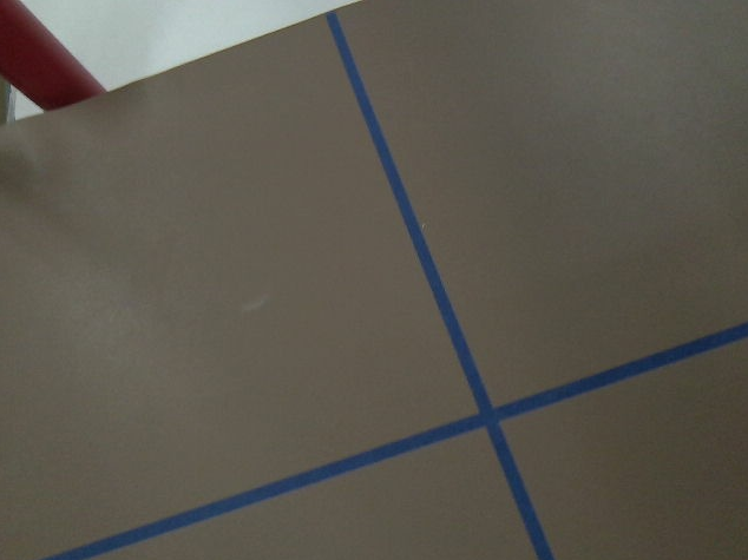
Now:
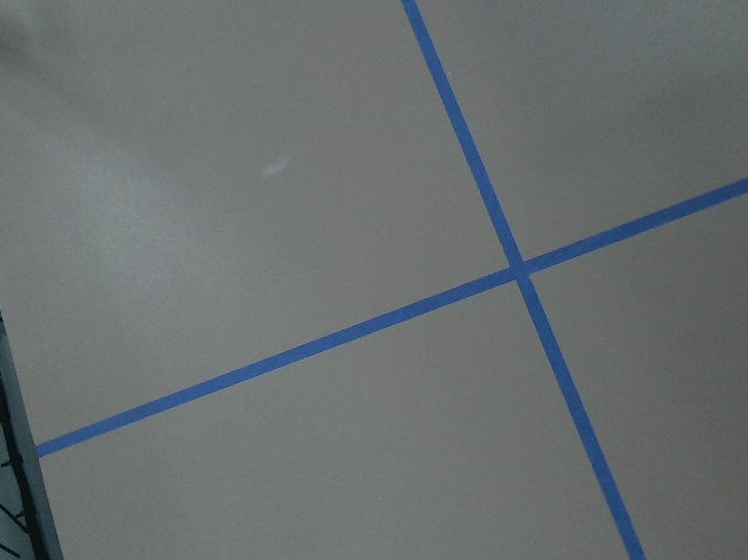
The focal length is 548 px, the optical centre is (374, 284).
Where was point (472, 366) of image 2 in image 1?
[440, 517]
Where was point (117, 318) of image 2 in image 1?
[81, 450]
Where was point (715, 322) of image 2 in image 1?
[687, 480]
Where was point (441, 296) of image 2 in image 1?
[411, 440]
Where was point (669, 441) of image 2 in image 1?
out of view
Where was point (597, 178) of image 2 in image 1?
[564, 327]
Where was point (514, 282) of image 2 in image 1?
[484, 429]
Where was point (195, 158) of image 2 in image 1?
[176, 290]
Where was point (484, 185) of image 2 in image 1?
[455, 329]
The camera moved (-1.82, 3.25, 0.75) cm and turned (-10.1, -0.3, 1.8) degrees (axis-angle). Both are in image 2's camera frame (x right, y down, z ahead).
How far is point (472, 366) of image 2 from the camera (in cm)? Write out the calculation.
Match in image 1: (440, 517)
Lens distortion: small
With the camera's turn undone = (440, 517) rotated by (10.1, 0.3, -1.8) degrees = (445, 408)
Parallax in y = 408 - 366 = 42 px
Pixels from centre = 408 - 284 = 124 px
Depth = (focal length · move down - pixels from centre · move ahead) / parallax = (548 · 3.25 - 124 · 0.75) / 42 = (1781 - 93) / 42 = 1688 / 42 = 40.2 cm
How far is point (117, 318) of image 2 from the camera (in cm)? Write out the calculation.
Match in image 1: (81, 450)
Lens distortion: small
With the camera's turn undone = (81, 450) rotated by (10.1, 0.3, -1.8) degrees = (99, 357)
Parallax in y = 357 - 318 = 39 px
Pixels from centre = 357 - 284 = 73 px
Depth = (focal length · move down - pixels from centre · move ahead) / parallax = (548 · 3.25 - 73 · 0.75) / 39 = (1781 - 54.75) / 39 = 1726.25 / 39 = 44.3 cm
